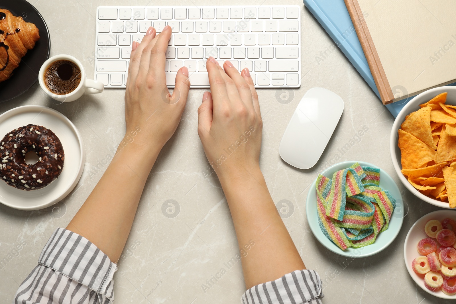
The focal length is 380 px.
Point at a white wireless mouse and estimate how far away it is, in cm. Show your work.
Location: (310, 127)
Edges: (291, 165), (329, 91)
Apparent span = √((329 − 291)² + (165 − 91)²) = 83 px
True span ≈ 11.5 cm
Distance from the camera = focal length × true span ÷ apparent span = 380 × 11.5 ÷ 83 = 52.7 cm
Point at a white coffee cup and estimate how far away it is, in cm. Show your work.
Location: (81, 87)
Edges: (40, 70), (101, 91)
Apparent span = √((101 − 40)² + (91 − 70)²) = 65 px
True span ≈ 8.7 cm
Distance from the camera = focal length × true span ÷ apparent span = 380 × 8.7 ÷ 65 = 50.9 cm
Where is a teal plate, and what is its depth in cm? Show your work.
Location: (380, 238)
Edges: (305, 208), (402, 220)
Apparent span = √((402 − 305)² + (220 − 208)²) = 98 px
True span ≈ 12.9 cm
Distance from the camera = focal length × true span ÷ apparent span = 380 × 12.9 ÷ 98 = 50.0 cm
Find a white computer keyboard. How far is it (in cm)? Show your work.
Location: (204, 40)
Edges: (97, 38), (299, 44)
Apparent span = √((299 − 97)² + (44 − 38)²) = 202 px
True span ≈ 28.5 cm
Distance from the camera = focal length × true span ÷ apparent span = 380 × 28.5 ÷ 202 = 53.6 cm
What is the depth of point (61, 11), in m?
0.56
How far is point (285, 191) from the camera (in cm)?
53.9
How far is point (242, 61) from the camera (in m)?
0.54
